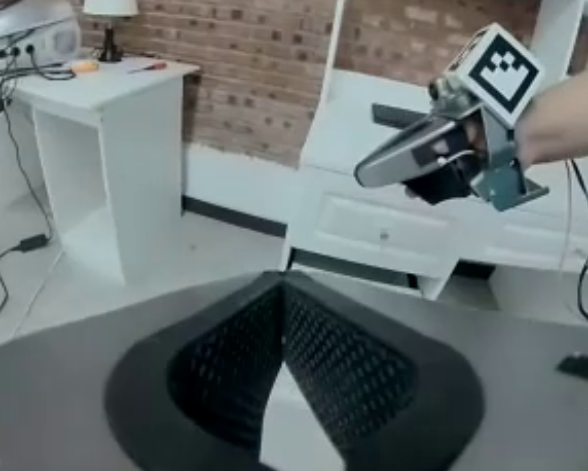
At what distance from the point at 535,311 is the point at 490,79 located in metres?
1.257

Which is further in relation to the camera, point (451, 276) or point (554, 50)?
point (451, 276)

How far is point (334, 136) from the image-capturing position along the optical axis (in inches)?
26.97

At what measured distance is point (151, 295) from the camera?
117.3cm

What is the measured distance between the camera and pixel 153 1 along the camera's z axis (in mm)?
956

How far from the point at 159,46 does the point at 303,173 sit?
1003 mm

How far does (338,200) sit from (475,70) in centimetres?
44.1

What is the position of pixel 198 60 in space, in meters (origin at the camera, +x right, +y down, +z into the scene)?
(-0.400, -0.698, 1.099)

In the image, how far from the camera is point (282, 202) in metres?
1.447

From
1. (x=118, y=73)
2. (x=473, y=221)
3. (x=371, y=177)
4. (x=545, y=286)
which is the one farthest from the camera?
(x=545, y=286)

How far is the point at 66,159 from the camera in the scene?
97.3 centimetres

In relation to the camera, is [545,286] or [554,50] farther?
[545,286]

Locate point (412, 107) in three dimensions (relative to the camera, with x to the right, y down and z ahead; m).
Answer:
(0.400, -0.401, 0.936)

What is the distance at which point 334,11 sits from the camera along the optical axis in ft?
2.972

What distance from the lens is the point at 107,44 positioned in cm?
92.9

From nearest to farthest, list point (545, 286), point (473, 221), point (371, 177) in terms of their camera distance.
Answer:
point (371, 177)
point (473, 221)
point (545, 286)

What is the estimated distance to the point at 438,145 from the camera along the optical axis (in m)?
0.252

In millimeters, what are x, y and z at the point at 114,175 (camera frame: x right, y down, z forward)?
(-557, -156, 875)

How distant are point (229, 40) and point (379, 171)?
1.075m

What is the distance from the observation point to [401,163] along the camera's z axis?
0.267m

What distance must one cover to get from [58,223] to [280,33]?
113.9 cm

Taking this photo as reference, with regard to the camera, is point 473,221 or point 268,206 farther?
point 268,206

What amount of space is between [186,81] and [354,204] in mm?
979
